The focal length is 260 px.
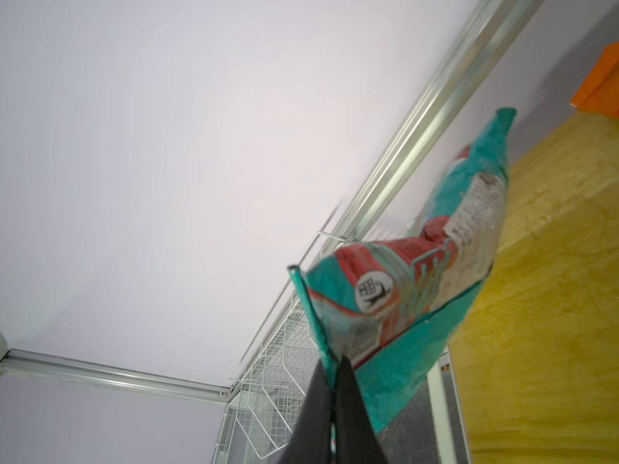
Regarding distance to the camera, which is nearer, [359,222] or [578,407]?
[578,407]

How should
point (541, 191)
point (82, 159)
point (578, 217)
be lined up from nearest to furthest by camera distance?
point (578, 217) → point (541, 191) → point (82, 159)

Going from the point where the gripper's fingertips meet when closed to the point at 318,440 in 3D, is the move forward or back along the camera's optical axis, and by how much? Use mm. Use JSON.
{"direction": "back", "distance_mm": 35}

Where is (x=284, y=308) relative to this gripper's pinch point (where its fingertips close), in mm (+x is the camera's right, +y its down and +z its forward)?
(-49, 81, 386)

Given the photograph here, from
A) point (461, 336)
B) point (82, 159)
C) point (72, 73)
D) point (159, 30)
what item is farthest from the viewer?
point (82, 159)

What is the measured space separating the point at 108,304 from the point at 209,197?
0.381 meters

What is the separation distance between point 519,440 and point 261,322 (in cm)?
46.7

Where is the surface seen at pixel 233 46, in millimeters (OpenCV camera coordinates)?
(-63, -147, 221)

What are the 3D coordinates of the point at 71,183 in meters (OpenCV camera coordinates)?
(-0.287, -0.056, 0.342)

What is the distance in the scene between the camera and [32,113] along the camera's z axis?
284mm

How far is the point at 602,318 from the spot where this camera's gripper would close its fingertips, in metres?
0.136

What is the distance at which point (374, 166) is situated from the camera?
10.99 inches

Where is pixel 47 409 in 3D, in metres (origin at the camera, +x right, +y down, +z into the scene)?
(-0.639, 0.407, 0.715)

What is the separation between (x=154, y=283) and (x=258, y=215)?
263 millimetres

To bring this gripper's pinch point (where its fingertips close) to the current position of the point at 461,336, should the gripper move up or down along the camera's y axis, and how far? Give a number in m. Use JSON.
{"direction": "down", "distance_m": 0.027}

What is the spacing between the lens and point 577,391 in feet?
0.381

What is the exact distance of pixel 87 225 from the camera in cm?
39.3

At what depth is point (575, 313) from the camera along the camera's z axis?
0.412 ft

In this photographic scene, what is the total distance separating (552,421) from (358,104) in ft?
0.809

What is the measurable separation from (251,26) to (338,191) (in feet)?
0.558

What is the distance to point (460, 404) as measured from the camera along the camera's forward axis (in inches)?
6.95

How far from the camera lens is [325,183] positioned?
12.05 inches

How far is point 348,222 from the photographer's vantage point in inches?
12.33

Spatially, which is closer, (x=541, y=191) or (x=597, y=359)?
(x=597, y=359)

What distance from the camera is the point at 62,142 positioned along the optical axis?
0.994 ft

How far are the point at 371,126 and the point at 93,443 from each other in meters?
0.943

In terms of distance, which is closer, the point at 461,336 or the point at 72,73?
the point at 461,336
